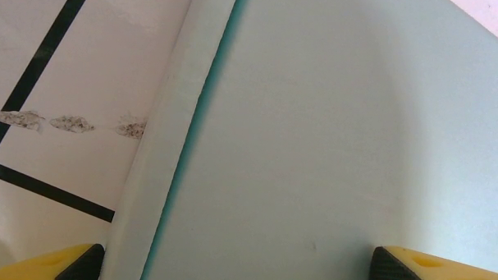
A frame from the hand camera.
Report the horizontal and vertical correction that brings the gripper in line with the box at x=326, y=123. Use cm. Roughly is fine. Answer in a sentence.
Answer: The sideways and vertical offset from the gripper's axis to the box at x=326, y=123 is 3 centimeters right and 4 centimeters up.
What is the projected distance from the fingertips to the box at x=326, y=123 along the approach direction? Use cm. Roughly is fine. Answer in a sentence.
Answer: The approach depth from the fingertips to the box at x=326, y=123 is about 2 centimeters.
